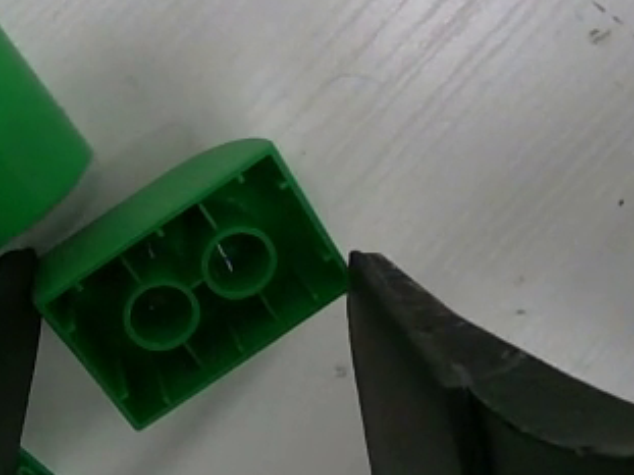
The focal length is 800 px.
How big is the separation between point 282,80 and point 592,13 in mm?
66

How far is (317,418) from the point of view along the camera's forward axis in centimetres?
18.0

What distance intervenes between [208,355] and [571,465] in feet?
0.295

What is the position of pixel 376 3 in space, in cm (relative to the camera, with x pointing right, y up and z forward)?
(1.1, 4.5, 15.1)

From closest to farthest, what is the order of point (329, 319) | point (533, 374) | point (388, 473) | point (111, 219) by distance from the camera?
point (533, 374)
point (388, 473)
point (111, 219)
point (329, 319)

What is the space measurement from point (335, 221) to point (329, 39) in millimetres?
37

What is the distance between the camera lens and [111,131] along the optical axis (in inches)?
5.65

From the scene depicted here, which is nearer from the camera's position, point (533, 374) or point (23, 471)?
point (533, 374)

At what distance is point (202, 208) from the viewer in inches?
5.21

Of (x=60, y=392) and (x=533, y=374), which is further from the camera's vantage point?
(x=60, y=392)

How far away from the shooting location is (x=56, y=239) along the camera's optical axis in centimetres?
14.7

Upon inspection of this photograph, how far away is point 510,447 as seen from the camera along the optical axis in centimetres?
7.0

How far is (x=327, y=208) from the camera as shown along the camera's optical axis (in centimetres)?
16.3

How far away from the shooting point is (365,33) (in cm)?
15.3

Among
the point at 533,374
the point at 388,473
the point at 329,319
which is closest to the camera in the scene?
the point at 533,374

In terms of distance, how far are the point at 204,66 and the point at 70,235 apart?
1.61 inches

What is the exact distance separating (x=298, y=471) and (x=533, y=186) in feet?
0.267

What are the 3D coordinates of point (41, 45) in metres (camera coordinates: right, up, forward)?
(-0.048, 0.034, 0.134)

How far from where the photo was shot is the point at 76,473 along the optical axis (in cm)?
16.6

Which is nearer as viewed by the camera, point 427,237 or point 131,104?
point 131,104

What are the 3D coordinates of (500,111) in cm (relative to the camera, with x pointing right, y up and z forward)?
(3.7, 2.6, 16.8)

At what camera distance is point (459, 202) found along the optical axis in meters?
0.172
